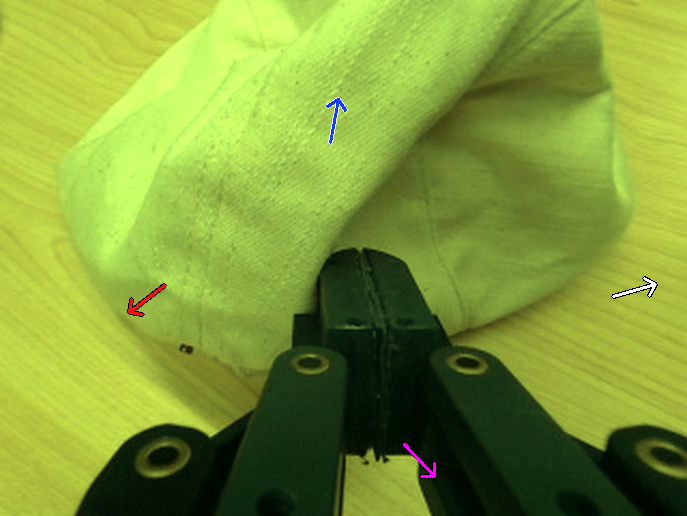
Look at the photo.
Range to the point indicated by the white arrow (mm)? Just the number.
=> 175
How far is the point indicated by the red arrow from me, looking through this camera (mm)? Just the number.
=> 143
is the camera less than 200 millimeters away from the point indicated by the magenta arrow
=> yes
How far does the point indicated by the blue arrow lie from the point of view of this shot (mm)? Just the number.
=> 89
